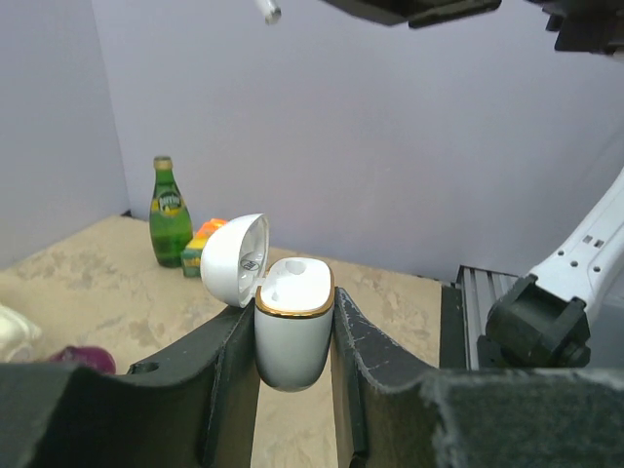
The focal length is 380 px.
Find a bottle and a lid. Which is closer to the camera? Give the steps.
Bottle: at (170, 218), depth ~ 60.9 cm
Lid: at (232, 267), depth ~ 10.2 cm
Comparison: 10.2 < 60.9
Closer to the camera: lid
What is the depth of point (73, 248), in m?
0.691
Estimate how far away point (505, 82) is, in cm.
54.7
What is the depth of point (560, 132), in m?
0.553
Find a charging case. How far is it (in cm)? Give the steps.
Pixel: (293, 296)
Opposite edges: (233, 220), (323, 368)
Apparent size = sqrt((323 - 233)**2 + (368 - 220)**2) = 173 px
True size ~ 5.2 cm
Distance = focal length * true size / apparent size = 380 * 5.2 / 173 = 11.4 cm
